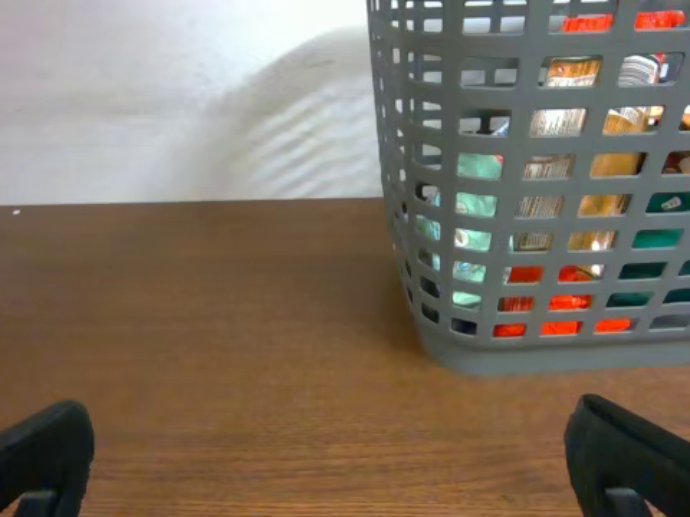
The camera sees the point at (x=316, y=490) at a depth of twenty-six centimetres.
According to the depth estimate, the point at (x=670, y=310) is twenty-nine centimetres from the camera.
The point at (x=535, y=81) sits twenty-one centimetres from the camera.
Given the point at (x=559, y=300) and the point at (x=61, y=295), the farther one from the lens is the point at (x=61, y=295).
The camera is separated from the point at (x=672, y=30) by nineteen centimetres.
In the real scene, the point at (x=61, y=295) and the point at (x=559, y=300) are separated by forty-three centimetres, point to point.
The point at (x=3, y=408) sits thirty-two centimetres from the camera.
